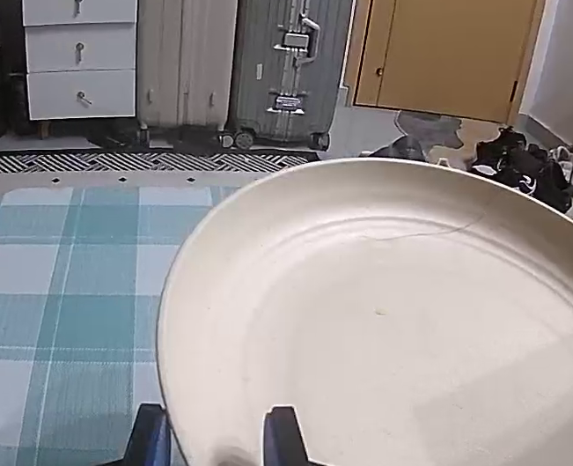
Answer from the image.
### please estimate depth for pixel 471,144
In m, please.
2.7 m

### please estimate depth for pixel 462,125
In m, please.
3.0 m

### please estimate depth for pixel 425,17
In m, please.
2.7 m

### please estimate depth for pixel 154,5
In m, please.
1.8 m

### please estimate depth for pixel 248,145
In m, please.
2.2 m

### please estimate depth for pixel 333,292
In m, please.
0.2 m

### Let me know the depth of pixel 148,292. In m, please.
0.6 m

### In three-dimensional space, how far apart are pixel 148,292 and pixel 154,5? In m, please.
1.6 m

